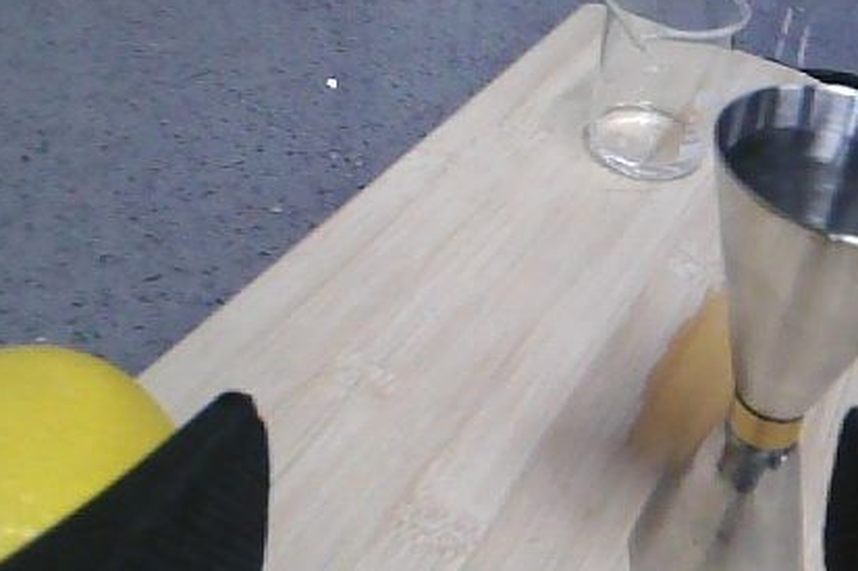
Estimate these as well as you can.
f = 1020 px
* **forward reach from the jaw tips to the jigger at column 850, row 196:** 80 millimeters
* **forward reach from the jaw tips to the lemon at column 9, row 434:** 53 millimeters
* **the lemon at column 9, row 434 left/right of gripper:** Left
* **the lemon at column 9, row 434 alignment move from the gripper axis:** Left by 92 millimeters; down by 30 millimeters
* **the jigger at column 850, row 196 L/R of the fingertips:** Right
